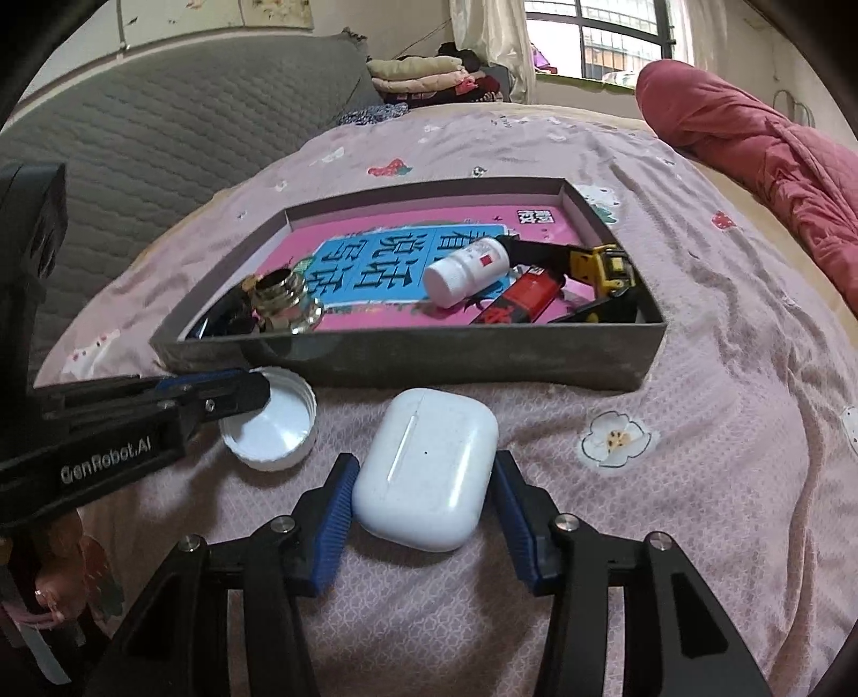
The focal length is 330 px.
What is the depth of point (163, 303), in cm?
27.8
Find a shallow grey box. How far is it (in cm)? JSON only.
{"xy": [597, 356], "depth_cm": 12.2}
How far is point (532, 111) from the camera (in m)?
0.920
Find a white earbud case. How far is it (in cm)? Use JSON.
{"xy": [421, 485], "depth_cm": 9.9}
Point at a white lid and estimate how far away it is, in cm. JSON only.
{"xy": [272, 439], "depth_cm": 14.0}
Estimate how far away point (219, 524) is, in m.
0.124
